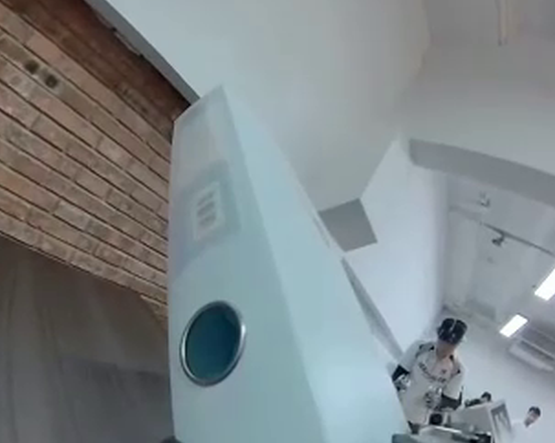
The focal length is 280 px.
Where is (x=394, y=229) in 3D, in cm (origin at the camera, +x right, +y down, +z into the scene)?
(95.4, 3.7, 218.2)

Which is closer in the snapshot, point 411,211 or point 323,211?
point 323,211

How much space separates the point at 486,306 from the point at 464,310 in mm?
609

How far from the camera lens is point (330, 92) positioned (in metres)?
1.305

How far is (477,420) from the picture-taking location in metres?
0.205

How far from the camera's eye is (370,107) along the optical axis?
154.4 cm

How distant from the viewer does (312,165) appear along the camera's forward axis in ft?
4.425

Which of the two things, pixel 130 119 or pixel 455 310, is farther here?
pixel 455 310

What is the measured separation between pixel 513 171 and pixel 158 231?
1653mm

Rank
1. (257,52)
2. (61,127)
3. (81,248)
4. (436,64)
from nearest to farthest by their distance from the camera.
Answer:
(61,127) < (81,248) < (257,52) < (436,64)

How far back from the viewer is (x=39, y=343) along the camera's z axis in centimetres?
38.2

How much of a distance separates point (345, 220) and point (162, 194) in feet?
2.870

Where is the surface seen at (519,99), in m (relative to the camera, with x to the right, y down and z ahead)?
(1.322, -0.788, 1.278)

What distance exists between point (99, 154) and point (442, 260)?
14.493 feet

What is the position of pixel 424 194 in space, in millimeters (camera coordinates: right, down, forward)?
(1369, -305, 2488)

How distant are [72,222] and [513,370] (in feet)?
21.791

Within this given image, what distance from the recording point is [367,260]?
6.493ft

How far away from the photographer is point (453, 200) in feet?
10.400

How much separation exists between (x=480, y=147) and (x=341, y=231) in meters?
0.855

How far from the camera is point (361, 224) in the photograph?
1.439 metres

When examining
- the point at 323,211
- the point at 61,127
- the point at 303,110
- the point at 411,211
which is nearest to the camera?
the point at 61,127

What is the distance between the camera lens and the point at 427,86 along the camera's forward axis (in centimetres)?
166.8

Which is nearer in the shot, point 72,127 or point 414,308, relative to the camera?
point 72,127
